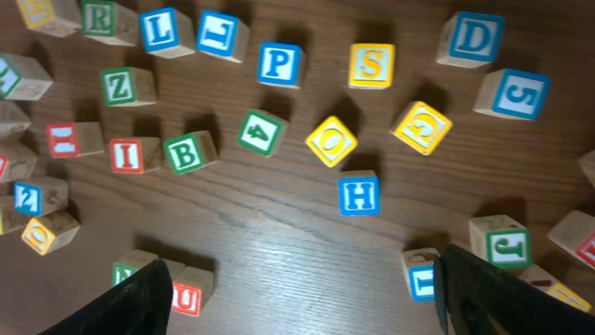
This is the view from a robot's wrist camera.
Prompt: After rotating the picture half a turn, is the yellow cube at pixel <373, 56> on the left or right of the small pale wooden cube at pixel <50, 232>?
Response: Left

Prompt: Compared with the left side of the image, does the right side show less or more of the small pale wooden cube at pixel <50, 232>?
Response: Less

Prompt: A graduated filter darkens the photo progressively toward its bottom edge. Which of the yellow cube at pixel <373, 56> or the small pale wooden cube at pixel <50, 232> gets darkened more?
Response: The small pale wooden cube

